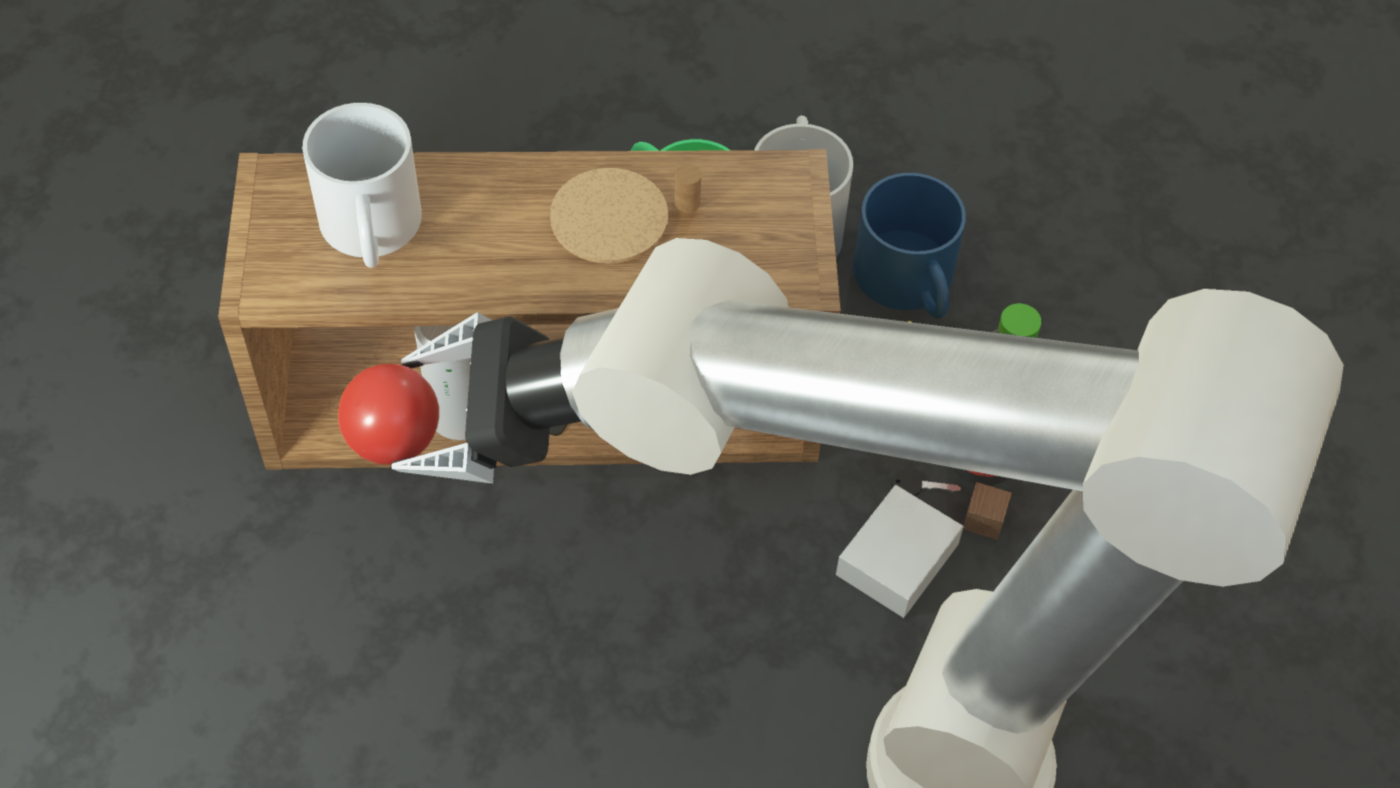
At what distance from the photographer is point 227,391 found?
1.617m

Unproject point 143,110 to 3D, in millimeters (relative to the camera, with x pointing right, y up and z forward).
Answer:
(-516, 263, 1785)

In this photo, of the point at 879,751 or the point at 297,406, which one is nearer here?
the point at 879,751

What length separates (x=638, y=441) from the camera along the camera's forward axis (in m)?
1.253

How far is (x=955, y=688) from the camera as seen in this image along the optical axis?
50.29 inches

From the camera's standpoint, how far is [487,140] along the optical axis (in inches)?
69.94

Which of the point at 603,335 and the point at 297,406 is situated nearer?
the point at 603,335

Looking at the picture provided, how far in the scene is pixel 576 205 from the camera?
146.0 centimetres

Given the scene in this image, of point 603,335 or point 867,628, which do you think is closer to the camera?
point 603,335

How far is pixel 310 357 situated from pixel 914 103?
61.4cm

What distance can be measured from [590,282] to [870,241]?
1.020ft

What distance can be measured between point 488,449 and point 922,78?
0.722 metres

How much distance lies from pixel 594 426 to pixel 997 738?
33.6 cm

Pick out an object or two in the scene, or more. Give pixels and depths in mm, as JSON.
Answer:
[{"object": "key", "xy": [916, 483], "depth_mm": 1582}, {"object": "block", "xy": [987, 511], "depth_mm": 1539}]

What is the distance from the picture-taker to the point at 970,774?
1304mm

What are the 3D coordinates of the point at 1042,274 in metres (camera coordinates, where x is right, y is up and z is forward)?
(0.304, 0.106, 1.708)

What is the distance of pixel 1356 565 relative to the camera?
1.555 meters

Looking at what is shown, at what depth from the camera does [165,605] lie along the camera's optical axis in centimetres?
150.6
